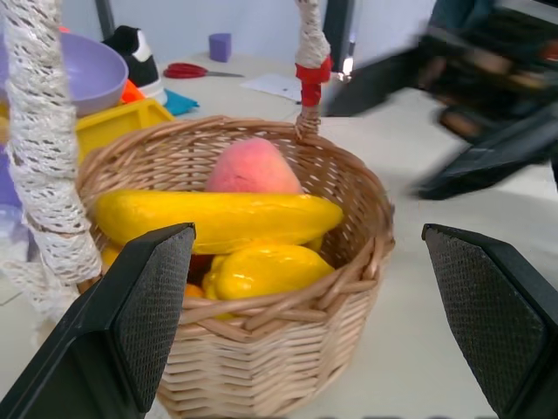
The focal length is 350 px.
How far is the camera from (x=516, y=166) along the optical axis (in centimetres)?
13.1

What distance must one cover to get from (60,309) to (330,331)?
0.377 ft

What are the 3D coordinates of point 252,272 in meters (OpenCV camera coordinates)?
(-0.015, 0.033, 0.188)

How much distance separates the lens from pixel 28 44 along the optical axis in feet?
0.30

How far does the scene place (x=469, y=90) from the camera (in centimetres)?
17.6

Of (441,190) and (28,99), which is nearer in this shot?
(28,99)

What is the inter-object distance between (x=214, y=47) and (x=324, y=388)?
79.6 centimetres

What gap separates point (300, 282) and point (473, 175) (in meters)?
0.10

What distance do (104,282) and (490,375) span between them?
3.19 inches

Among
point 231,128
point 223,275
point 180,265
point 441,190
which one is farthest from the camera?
point 231,128

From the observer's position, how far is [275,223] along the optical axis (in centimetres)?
19.7

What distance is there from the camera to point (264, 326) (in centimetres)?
13.9

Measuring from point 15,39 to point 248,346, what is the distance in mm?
129

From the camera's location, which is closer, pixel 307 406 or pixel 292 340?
pixel 292 340

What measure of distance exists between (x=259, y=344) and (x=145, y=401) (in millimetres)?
82

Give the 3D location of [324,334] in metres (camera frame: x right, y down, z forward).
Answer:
(0.021, 0.058, 0.161)

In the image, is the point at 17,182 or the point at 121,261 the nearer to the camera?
the point at 121,261

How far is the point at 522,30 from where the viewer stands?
0.497ft

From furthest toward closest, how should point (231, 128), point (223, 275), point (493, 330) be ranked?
1. point (231, 128)
2. point (223, 275)
3. point (493, 330)

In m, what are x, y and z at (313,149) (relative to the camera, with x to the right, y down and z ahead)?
(0.027, -0.049, 0.271)

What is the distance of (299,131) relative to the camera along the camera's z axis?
0.27 metres

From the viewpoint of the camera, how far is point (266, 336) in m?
0.14

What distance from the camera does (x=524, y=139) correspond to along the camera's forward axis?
0.432 feet
